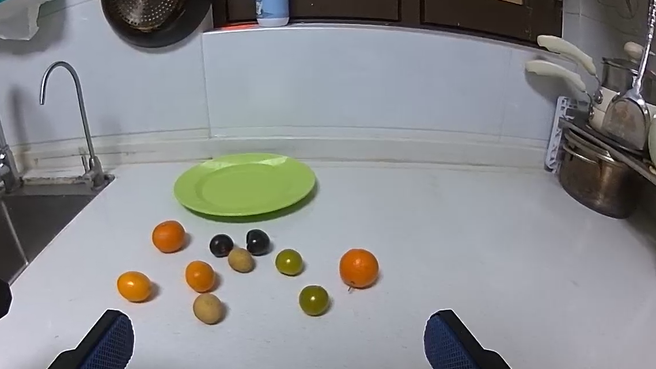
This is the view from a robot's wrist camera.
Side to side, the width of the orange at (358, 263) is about 3.9 centimeters.
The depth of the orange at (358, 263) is 33.6 centimeters.
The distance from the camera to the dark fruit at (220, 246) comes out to 39.7 centimeters.
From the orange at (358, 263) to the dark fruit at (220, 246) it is 15.6 centimeters.
